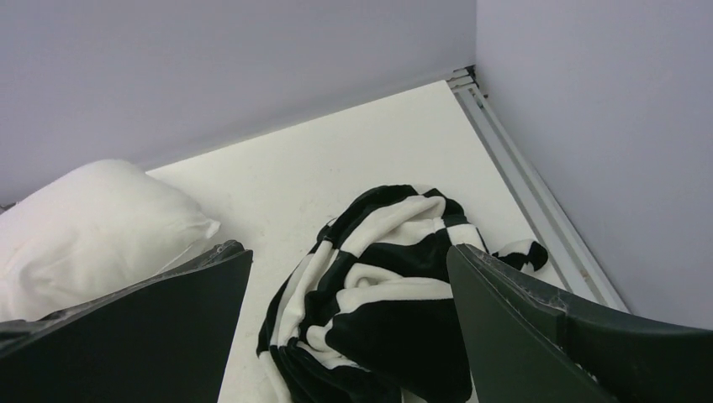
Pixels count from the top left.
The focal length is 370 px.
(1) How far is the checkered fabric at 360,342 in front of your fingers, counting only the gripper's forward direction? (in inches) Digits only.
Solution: 1.9
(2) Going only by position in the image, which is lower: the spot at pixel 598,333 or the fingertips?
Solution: the spot at pixel 598,333
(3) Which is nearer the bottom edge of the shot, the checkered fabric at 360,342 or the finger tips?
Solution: the checkered fabric at 360,342
